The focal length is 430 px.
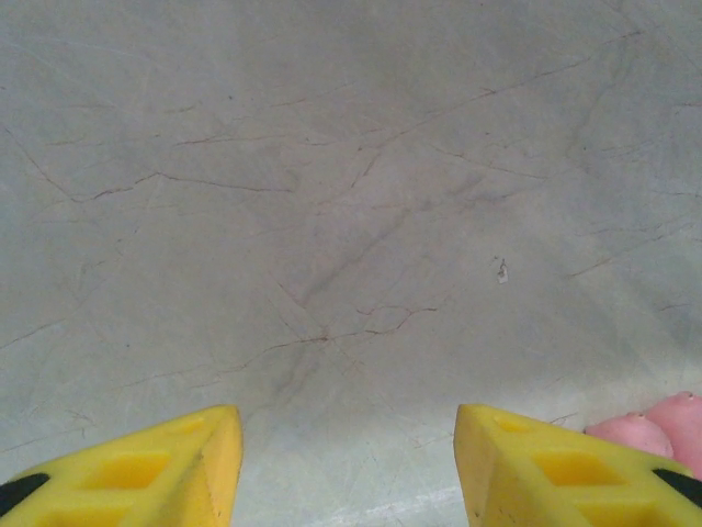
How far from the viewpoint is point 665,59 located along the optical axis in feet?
0.764

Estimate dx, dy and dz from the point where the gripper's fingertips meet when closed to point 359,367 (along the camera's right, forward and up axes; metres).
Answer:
(0.005, 0.093, -0.009)

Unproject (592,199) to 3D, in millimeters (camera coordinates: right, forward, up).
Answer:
(124, 214, 33)

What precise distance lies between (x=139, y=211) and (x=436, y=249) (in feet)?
0.433

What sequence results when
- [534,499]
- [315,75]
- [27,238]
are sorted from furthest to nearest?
[315,75] → [27,238] → [534,499]

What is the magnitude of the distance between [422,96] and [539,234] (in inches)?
3.46

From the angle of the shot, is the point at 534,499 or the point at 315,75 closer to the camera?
the point at 534,499

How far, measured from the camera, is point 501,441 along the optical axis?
0.071 metres

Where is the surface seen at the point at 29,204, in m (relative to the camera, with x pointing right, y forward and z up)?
(-0.132, 0.179, 0.025)

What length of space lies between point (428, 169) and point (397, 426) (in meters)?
0.117

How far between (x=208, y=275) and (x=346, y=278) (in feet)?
0.194

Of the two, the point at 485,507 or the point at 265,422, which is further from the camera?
the point at 265,422

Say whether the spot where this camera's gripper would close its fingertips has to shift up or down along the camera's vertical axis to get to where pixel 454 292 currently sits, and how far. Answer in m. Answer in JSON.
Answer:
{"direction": "up", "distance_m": 0.023}

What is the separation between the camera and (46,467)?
0.065 m

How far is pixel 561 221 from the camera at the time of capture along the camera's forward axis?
210mm

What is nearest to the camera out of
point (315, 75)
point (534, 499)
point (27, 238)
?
point (534, 499)

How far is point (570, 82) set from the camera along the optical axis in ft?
0.731

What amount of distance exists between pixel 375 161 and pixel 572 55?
12.5cm

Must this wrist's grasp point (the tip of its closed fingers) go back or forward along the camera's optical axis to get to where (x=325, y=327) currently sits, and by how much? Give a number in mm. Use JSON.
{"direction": "forward", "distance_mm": 94}

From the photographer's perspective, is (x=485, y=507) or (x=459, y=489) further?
(x=459, y=489)

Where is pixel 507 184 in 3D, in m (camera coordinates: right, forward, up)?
(0.079, 0.209, 0.039)

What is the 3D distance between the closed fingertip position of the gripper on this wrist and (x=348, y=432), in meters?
0.095

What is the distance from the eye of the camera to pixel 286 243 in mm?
190

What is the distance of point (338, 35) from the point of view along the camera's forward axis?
21.0 cm

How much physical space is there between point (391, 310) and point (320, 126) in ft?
0.298

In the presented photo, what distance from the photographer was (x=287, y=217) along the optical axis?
0.631ft

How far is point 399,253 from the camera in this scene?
0.645 feet
